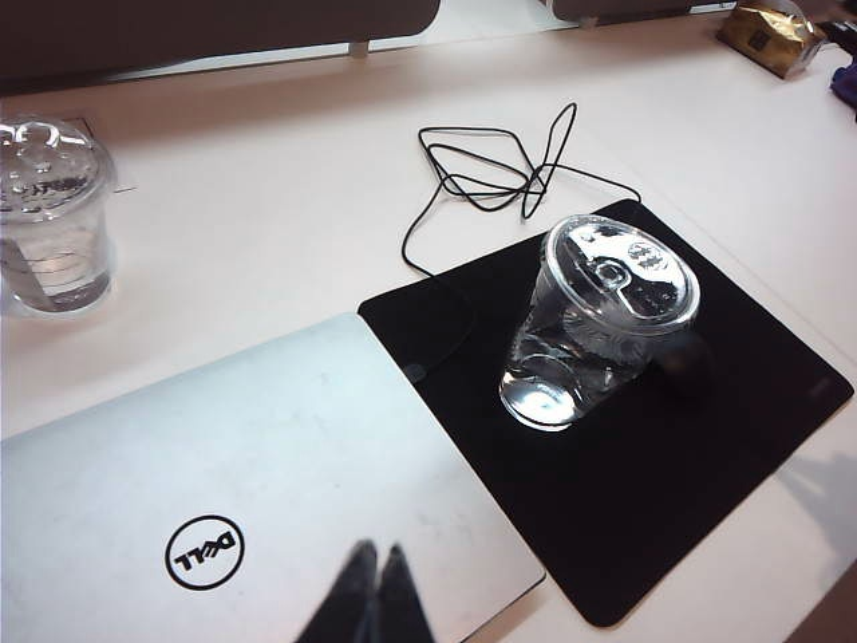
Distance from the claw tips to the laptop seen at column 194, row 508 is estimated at 292 millimetres.
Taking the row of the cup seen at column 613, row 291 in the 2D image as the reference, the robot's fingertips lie below it.
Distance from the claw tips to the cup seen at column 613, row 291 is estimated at 276 millimetres.
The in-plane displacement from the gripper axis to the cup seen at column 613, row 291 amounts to 105 millimetres right and 71 millimetres down.
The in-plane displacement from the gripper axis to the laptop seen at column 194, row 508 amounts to 132 millimetres left and 181 millimetres down.
